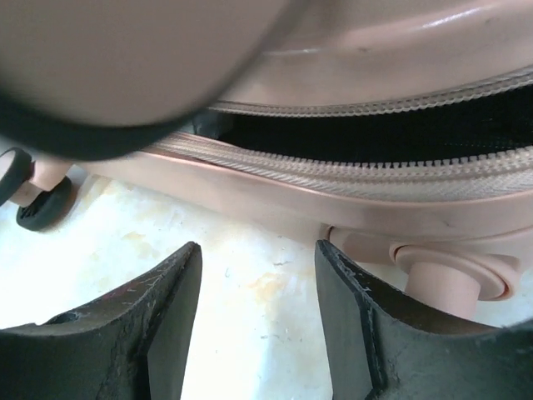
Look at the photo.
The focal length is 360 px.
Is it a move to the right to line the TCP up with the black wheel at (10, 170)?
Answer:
no
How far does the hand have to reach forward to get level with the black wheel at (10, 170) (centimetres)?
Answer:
11.1 cm
